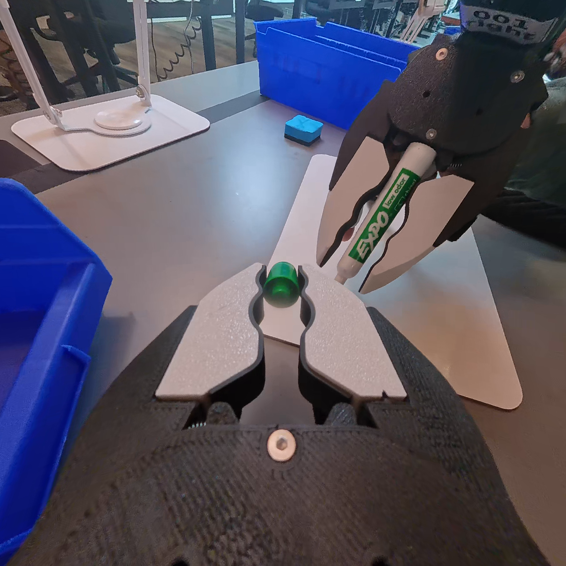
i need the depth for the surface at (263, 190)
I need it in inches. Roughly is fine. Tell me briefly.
The depth of the surface at (263, 190) is 12 in.
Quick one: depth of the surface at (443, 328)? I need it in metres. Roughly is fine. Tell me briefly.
The estimated depth of the surface at (443, 328) from the camera is 0.22 m.
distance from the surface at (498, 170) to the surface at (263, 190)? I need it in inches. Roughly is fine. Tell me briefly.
The distance of the surface at (498, 170) from the surface at (263, 190) is about 9 in.
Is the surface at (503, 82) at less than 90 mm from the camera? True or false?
false
